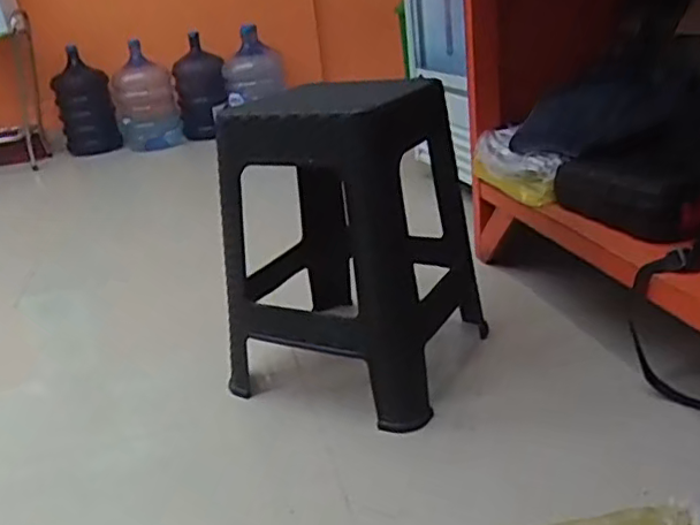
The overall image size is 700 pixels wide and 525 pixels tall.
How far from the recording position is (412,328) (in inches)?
53.05

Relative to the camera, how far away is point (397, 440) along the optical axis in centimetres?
99.6

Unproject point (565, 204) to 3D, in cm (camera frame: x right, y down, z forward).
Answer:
(38.8, -10.4, 121.3)

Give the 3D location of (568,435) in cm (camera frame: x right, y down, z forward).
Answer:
(32.1, 25.5, 99.2)

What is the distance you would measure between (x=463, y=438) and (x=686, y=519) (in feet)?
1.087

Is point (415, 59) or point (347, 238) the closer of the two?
point (347, 238)

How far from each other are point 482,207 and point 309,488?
2.651 feet

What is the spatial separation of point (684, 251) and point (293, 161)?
567 millimetres

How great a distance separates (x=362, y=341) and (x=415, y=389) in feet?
0.390

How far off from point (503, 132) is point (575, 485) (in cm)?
73.2

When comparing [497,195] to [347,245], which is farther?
[497,195]

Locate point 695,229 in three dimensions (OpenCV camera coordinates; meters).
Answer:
(0.583, -0.055, 1.138)

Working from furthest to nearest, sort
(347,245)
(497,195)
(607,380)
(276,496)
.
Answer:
(497,195) > (347,245) > (607,380) > (276,496)

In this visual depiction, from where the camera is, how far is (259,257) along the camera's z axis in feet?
4.183

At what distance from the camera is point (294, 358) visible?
117.3 centimetres

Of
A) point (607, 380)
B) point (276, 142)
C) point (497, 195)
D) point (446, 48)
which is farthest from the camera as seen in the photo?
point (446, 48)

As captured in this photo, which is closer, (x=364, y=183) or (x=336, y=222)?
(x=364, y=183)

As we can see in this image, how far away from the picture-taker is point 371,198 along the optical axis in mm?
1056

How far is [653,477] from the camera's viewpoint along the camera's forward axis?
37.50 inches

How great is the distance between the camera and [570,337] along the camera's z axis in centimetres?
117.8

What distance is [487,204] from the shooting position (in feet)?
4.783

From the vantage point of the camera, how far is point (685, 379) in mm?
997

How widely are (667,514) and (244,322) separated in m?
0.638
